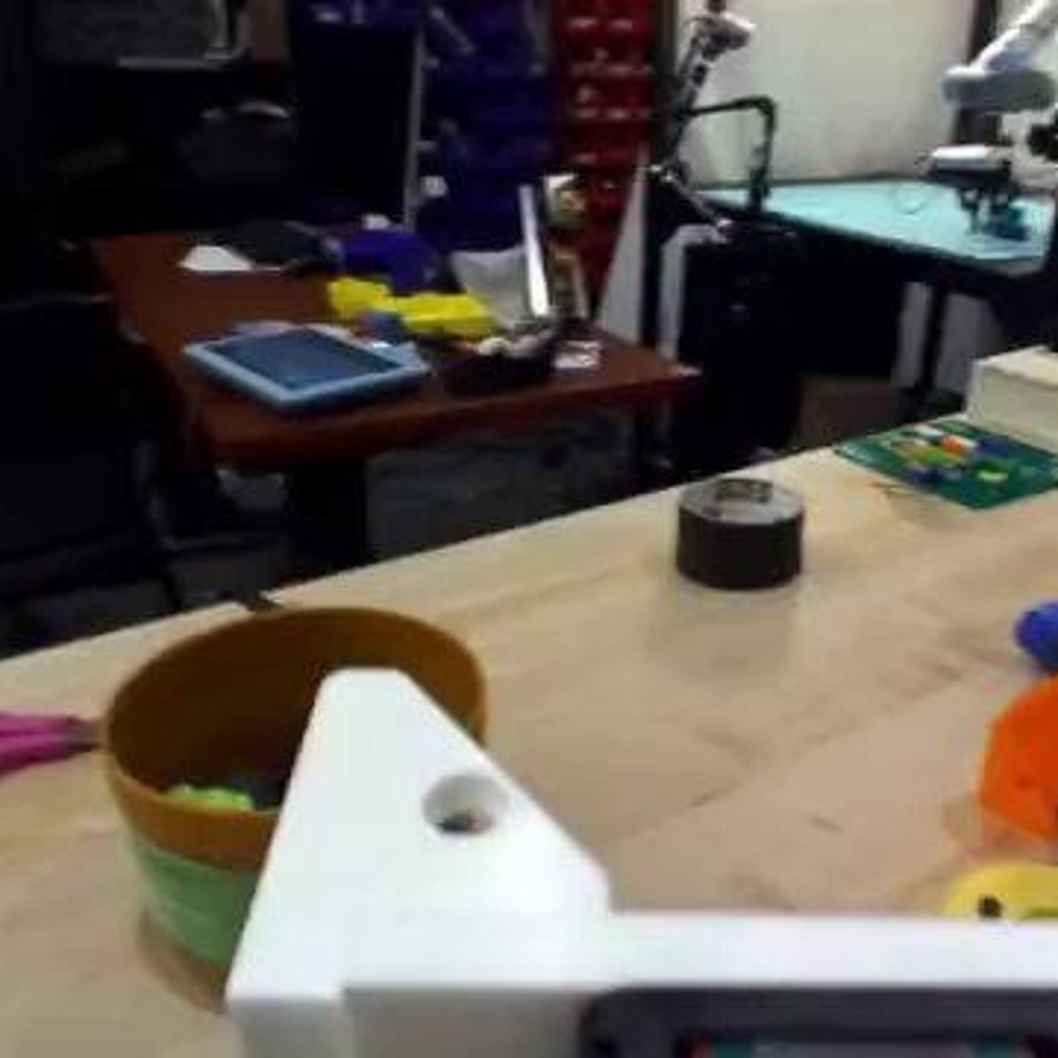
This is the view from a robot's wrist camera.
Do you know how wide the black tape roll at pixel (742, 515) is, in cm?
Around 8.0 cm, I'd say.
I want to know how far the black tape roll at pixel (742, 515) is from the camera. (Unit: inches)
Around 27.8 in.
